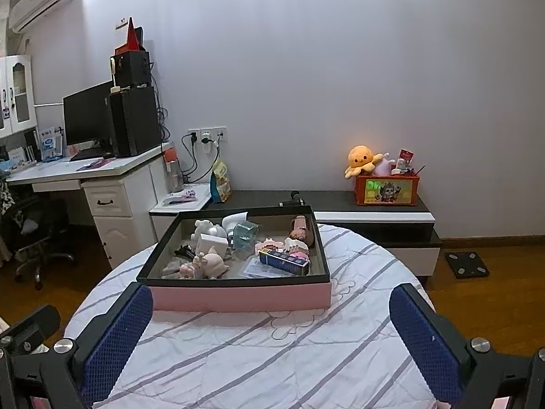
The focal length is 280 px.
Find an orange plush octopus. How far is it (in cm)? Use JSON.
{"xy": [362, 158], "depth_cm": 135.4}
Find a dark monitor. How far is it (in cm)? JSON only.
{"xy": [86, 119], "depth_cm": 154.2}
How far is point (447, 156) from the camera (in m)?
1.418
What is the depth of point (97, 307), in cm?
38.3
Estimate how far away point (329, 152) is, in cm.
155.0
